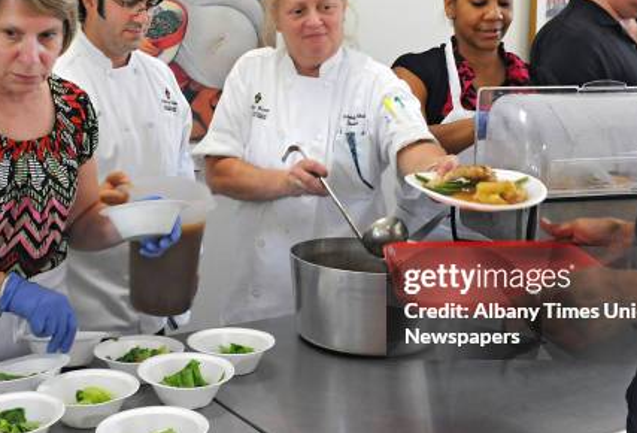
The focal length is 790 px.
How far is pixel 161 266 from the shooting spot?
1.48 meters

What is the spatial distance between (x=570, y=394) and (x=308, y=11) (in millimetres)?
1170

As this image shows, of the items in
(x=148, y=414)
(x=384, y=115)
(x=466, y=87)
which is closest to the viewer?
(x=148, y=414)

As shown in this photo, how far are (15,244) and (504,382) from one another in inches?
37.2

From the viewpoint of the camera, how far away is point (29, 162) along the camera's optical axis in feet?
4.91

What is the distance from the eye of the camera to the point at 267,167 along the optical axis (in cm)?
213

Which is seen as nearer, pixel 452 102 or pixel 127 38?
pixel 127 38

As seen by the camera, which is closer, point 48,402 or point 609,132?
point 48,402

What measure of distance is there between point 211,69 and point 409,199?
981 mm

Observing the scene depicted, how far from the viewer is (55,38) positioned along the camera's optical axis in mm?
1451

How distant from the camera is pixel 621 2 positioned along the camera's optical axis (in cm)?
245

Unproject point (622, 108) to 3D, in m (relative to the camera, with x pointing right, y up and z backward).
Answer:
(0.63, 0.23, -1.65)

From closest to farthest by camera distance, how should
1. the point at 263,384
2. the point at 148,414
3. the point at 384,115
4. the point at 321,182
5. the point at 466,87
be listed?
1. the point at 148,414
2. the point at 263,384
3. the point at 321,182
4. the point at 384,115
5. the point at 466,87

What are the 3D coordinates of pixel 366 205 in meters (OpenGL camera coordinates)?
(0.13, 0.03, -2.13)

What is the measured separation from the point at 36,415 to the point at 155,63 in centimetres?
131

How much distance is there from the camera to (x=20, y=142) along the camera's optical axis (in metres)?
1.49

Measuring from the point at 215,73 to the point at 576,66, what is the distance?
1.19m

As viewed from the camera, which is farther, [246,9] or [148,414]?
[246,9]

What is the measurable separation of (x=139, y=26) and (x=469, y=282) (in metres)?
1.20

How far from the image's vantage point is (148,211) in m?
1.37

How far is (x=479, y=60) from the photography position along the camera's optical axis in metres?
2.52

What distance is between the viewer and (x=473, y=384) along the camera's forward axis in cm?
137

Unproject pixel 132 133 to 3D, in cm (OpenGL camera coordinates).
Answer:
(-49, 22, -207)
